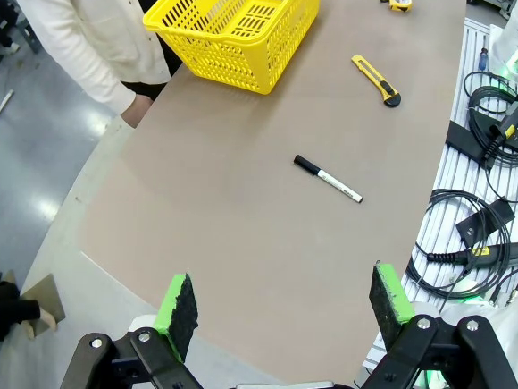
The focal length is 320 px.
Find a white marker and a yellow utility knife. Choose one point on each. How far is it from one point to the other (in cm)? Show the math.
White marker: at (301, 161), depth ≈ 55.7 cm
Yellow utility knife: at (392, 98), depth ≈ 57.8 cm
Offset in the image plane ≈ 21.8 cm
Depth offset = 57.8 - 55.7 = 2.1 cm
Distance = sqrt(offset in the image plane^2 + depth offset^2) = sqrt(21.8^2 + 2.1^2) = 21.9 cm
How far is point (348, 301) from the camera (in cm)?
46.5
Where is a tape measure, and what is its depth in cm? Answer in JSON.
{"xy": [400, 2], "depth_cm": 67.9}
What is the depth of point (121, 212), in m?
0.586
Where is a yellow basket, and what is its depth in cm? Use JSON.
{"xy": [238, 18], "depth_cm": 73.1}
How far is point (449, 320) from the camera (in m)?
0.510
